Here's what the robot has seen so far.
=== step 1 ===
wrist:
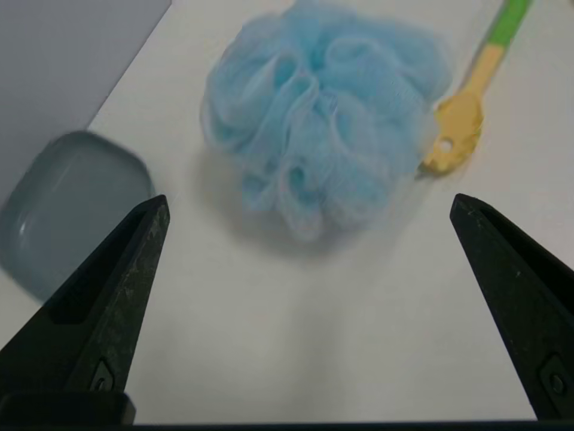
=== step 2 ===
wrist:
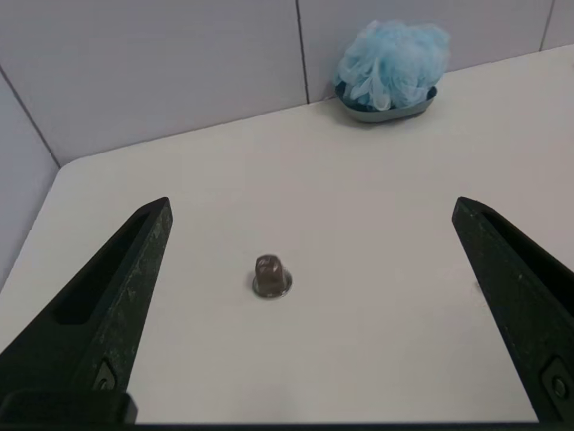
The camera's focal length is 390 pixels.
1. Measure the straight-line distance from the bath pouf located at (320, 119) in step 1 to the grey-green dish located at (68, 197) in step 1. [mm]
About 259mm.
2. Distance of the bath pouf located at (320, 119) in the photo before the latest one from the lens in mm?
About 196mm.
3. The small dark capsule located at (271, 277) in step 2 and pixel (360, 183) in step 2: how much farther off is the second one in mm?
About 116mm.
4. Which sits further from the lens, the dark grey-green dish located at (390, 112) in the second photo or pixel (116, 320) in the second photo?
The dark grey-green dish located at (390, 112) in the second photo.
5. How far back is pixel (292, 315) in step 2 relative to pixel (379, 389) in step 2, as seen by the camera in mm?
About 56mm.
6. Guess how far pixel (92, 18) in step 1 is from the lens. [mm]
About 325mm.
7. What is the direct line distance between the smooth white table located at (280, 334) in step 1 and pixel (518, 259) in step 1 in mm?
About 194mm.
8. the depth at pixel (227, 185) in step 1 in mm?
About 307mm.
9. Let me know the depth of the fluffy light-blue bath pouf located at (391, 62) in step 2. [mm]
About 481mm.
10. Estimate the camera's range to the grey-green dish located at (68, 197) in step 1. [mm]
About 340mm.
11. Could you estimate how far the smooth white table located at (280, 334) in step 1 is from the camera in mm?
About 262mm.
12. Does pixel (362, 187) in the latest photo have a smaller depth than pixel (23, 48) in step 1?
No.
